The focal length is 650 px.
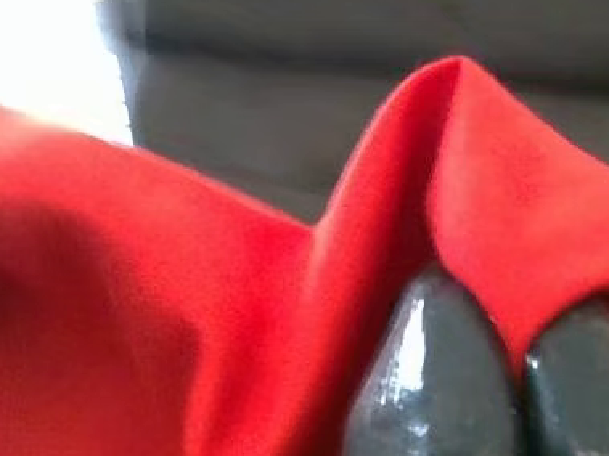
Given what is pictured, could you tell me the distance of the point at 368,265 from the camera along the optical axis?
0.273ft

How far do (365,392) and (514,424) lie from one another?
0.047 ft

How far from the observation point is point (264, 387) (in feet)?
0.259

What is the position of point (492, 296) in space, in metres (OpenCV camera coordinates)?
(0.020, 0.007, 0.066)

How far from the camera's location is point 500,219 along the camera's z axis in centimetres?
7.4

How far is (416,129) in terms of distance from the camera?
0.300ft

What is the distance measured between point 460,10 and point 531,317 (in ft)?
2.830

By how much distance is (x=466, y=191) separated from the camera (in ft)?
0.254

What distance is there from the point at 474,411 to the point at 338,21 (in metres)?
0.944

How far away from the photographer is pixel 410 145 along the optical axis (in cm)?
9.0

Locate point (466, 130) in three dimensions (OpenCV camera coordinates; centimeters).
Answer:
(2.2, -1.3, 8.7)

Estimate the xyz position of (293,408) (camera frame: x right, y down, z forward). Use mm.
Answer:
(-1, 21, 74)

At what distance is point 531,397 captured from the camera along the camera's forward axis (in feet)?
0.189

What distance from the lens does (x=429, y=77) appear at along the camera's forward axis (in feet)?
0.313

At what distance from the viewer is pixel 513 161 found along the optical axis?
83mm

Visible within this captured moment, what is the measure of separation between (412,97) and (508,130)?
0.048 feet
